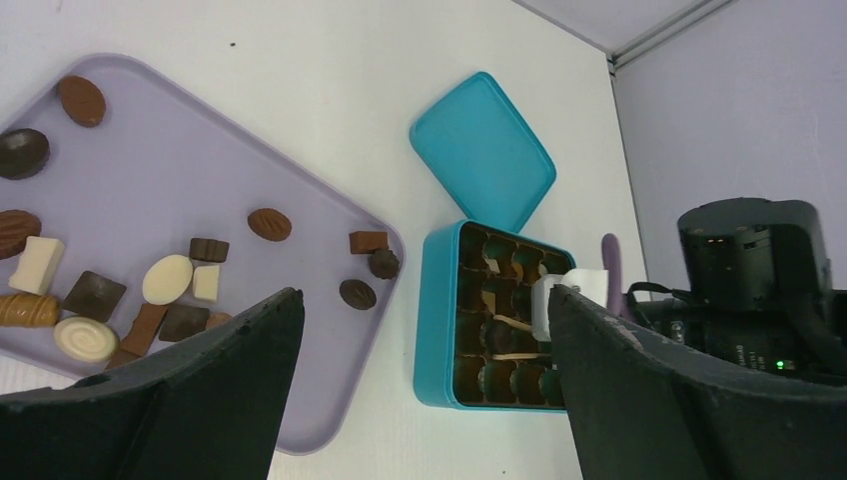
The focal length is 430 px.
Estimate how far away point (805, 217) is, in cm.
23.9
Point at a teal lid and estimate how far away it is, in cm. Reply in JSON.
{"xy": [480, 150], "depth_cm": 54.9}
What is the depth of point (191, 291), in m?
0.32
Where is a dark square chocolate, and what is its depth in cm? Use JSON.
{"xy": [92, 299], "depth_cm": 27.9}
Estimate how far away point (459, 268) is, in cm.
43.5
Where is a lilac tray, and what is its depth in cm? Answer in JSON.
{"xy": [157, 179], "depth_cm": 33.2}
